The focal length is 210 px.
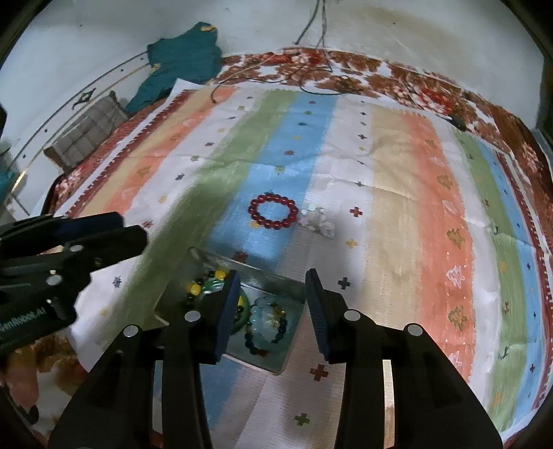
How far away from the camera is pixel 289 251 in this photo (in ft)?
0.95

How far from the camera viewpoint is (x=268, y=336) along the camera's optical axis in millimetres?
224

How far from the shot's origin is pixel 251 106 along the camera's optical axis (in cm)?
53.9

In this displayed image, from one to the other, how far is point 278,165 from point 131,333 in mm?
364

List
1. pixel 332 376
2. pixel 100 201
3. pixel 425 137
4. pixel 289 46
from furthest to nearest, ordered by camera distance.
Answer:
pixel 289 46 → pixel 425 137 → pixel 100 201 → pixel 332 376

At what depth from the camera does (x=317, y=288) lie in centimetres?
9.9

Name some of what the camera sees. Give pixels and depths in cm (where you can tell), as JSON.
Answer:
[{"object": "red bead bracelet", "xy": [273, 216]}, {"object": "checked cushion", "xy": [86, 134]}, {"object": "tray", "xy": [262, 273], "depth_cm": 21.2}]

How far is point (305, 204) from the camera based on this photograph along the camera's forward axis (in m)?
0.33

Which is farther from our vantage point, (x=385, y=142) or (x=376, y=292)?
(x=385, y=142)

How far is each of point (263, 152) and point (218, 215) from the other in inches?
6.69

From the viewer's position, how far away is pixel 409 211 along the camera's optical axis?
302 mm

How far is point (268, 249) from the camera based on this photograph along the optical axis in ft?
0.96

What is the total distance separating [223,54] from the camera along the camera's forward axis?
32.32 inches

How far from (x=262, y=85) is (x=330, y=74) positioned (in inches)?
10.60

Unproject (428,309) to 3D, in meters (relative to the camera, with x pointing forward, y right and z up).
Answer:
(0.215, 0.205, -0.113)

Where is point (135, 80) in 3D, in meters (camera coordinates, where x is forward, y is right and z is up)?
(0.727, -0.735, 0.758)

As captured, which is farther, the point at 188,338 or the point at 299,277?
the point at 299,277

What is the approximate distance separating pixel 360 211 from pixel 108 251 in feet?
1.04
